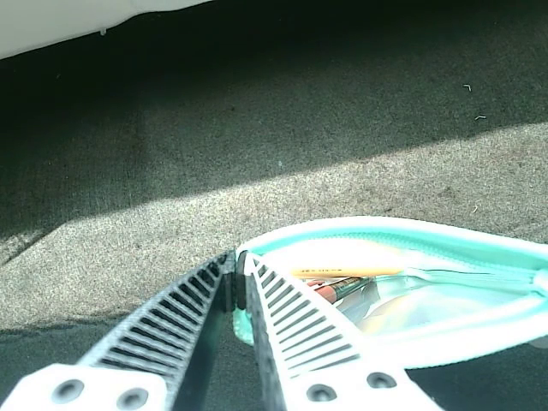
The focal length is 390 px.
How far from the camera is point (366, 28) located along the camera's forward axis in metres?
0.28

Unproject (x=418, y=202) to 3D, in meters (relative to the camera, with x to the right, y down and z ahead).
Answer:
(0.108, 0.002, 0.275)

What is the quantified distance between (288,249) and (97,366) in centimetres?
10.3

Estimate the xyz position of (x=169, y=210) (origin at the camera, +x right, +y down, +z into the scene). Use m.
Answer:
(-0.071, 0.008, 0.293)

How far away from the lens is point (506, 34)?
0.880 feet

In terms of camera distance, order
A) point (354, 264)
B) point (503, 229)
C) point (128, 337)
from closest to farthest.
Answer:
point (128, 337) < point (354, 264) < point (503, 229)

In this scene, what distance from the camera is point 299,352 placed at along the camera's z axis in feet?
0.29

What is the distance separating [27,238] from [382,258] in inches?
10.71

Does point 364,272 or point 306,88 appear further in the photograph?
point 306,88

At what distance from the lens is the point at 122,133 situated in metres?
0.30

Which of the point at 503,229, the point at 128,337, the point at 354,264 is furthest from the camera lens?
the point at 503,229

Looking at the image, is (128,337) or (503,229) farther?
(503,229)

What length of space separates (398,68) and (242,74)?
11.1 cm

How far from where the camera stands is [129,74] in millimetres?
297

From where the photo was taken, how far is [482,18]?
0.887ft

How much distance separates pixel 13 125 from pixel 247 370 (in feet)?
0.86

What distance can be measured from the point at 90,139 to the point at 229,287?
0.735 feet

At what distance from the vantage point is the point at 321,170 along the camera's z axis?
282 mm

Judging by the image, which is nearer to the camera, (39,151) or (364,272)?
(364,272)

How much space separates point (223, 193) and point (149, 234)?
2.55 inches

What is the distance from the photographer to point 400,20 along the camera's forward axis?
0.28 meters

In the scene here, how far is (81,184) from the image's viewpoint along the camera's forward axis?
11.87 inches

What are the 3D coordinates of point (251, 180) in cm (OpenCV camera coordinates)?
(-1.0, -1.5, 28.7)
